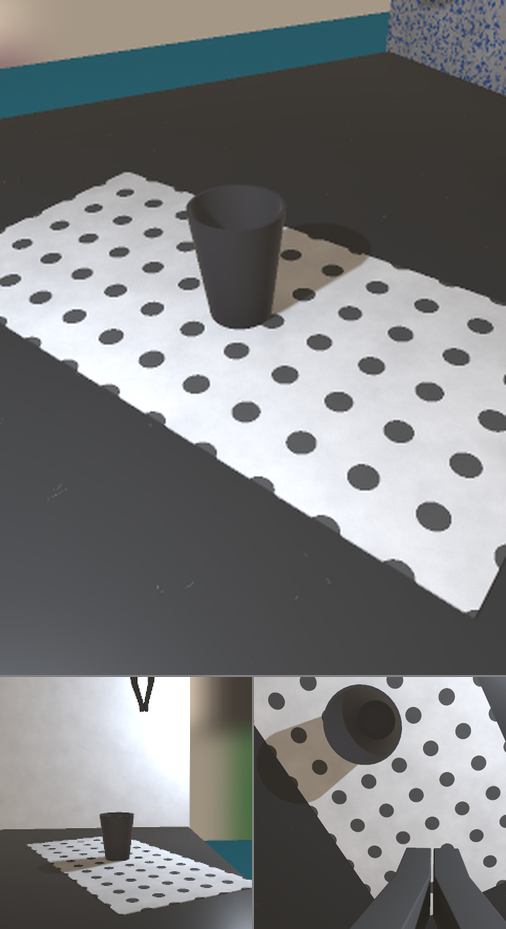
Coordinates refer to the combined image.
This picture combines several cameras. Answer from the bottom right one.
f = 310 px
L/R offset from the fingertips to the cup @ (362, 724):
Left 0.10 m
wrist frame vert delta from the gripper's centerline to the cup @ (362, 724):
Up 0.02 m
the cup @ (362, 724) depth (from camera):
0.42 m
